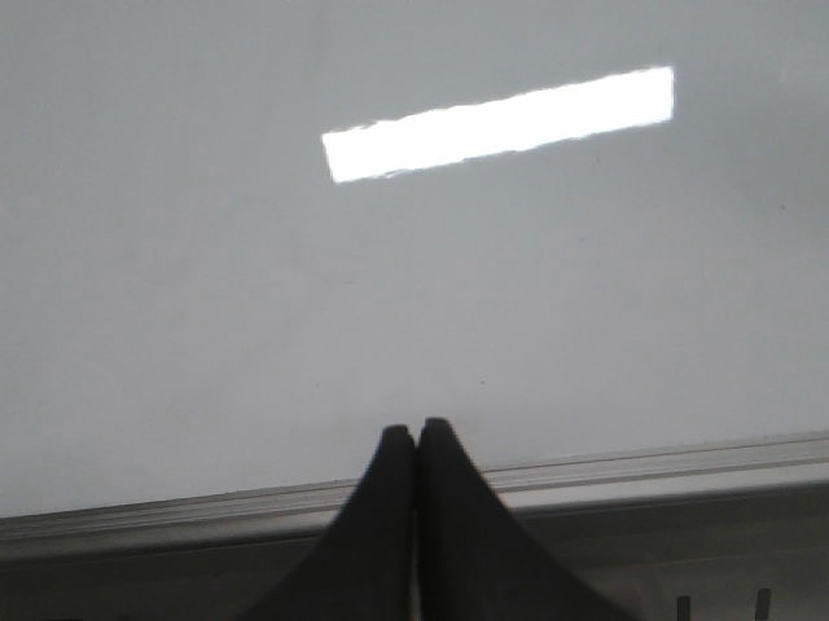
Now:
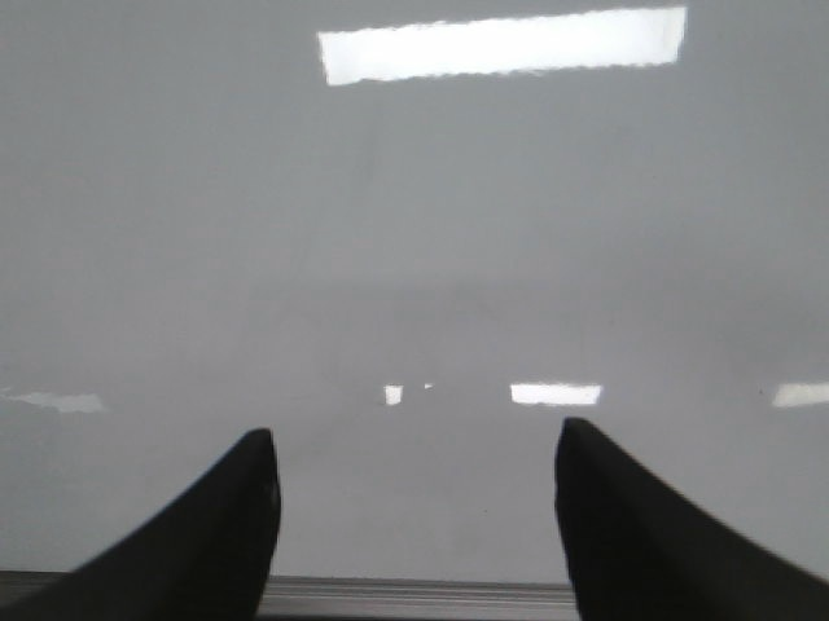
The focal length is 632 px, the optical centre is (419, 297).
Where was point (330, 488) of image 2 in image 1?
[306, 381]
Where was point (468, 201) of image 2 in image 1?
[429, 60]
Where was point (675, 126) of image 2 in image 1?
out of view
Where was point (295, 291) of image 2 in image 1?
[255, 176]
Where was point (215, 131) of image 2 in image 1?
[165, 32]
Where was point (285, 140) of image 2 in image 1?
[235, 30]
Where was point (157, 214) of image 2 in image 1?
[109, 120]
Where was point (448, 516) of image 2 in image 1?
[443, 397]
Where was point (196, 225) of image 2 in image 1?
[148, 125]
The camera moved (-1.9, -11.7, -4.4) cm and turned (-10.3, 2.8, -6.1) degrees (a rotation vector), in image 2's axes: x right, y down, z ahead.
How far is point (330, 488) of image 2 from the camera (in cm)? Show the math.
In image 1: (306, 381)
Lens distortion: small
Corrected for the turn = (306, 381) rotated by (10.3, -2.8, 6.1) degrees = (272, 253)
Disparity in y = 253 − 488 = -235 px
Pixels from centre = 253 − 297 = -44 px
Depth = (focal length × move down − pixels from centre × move ahead) ÷ disparity = (632 × (-11.7) − (-44) × (-4.4)) ÷ (-235) = (-7394.4 − 193.6) ÷ (-235) = -7588 ÷ (-235) = 32.3 cm
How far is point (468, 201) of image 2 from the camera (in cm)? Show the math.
In image 1: (429, 60)
Lens distortion: small
Corrected for the turn = (429, 60) rotated by (10.3, -2.8, 6.1) degrees = (431, -79)
Disparity in y = -79 − 201 = -280 px
Pixels from centre = -79 − 297 = -376 px
Depth = (focal length × move down − pixels from centre × move ahead) ÷ disparity = (632 × (-11.7) − (-376) × (-4.4)) ÷ (-280) = (-7394.4 − 1654.4) ÷ (-280) = -9048.8 ÷ (-280) = 32.3 cm
